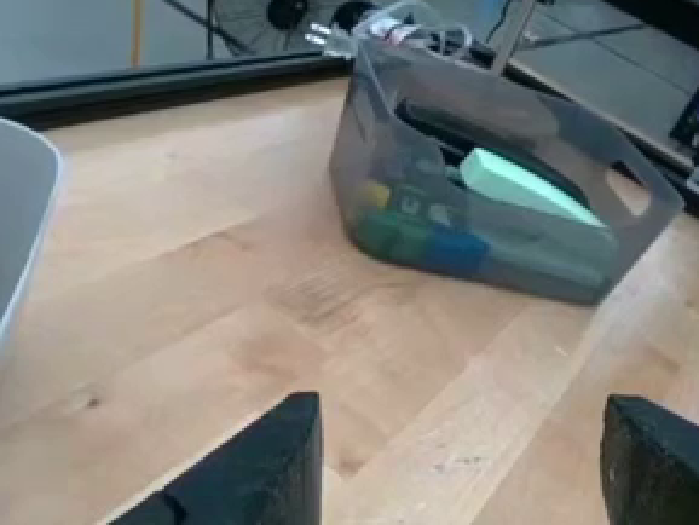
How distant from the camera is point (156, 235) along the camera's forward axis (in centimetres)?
38.7

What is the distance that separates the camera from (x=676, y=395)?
436 millimetres

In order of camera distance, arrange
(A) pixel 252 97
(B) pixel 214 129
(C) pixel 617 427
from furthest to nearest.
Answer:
1. (A) pixel 252 97
2. (B) pixel 214 129
3. (C) pixel 617 427

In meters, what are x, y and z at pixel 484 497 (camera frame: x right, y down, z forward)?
(0.056, 0.097, 0.317)

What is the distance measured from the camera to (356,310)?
39.5 cm

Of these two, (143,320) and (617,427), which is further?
(143,320)

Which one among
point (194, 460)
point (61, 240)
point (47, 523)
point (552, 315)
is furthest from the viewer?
point (552, 315)

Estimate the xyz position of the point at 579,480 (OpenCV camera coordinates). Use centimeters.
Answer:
(10.4, 9.9, 34.7)

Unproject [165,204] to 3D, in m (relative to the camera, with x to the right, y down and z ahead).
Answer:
(-0.095, -0.030, 0.413)

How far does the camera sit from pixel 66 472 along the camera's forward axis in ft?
0.851

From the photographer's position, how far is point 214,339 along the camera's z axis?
34.0cm

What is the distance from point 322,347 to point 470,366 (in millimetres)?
79

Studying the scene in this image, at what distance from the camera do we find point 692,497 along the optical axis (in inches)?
3.04

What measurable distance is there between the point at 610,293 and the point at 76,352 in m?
0.346

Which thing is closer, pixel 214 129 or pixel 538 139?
pixel 214 129

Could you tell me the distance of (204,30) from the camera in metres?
2.972

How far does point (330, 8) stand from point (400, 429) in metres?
2.576

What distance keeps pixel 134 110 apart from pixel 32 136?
22.8 centimetres

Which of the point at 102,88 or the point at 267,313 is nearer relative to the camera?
the point at 267,313

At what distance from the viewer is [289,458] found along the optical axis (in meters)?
0.084

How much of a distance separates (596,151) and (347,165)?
0.621ft

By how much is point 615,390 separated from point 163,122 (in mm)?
308

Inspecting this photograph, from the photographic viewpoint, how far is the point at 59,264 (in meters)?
0.345
